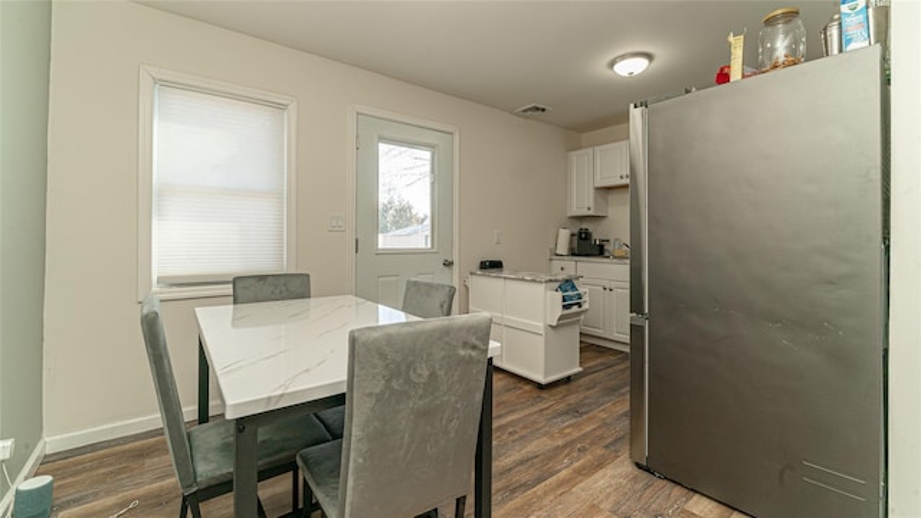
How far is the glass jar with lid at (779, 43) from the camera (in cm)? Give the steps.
Endpoints: (783, 8), (782, 67)
Real size ≈ 23.6 cm
Apparent size = √((783 - 782)² + (67 - 8)²) = 59 px
Focal length ≈ 390 px
Depth = focal length · real size / apparent size = 390 · 23.6 / 59 = 156.0 cm
